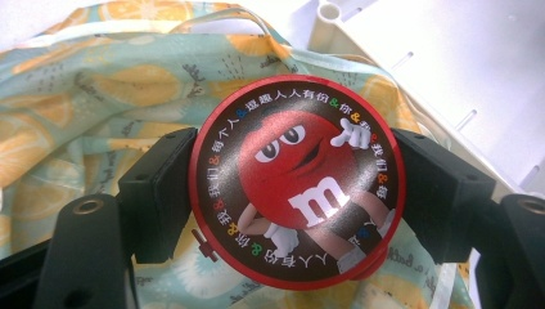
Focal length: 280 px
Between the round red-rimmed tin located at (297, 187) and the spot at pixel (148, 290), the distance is twelve centimetres.
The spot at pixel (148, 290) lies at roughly fifteen centimetres from the camera.
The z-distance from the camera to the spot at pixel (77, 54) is thirteen centimetres.
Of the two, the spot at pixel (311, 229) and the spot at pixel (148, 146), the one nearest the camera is the spot at pixel (311, 229).
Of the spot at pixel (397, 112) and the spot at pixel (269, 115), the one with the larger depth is the spot at pixel (397, 112).
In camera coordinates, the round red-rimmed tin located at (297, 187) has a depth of nine centimetres.
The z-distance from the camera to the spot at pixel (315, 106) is nine centimetres.
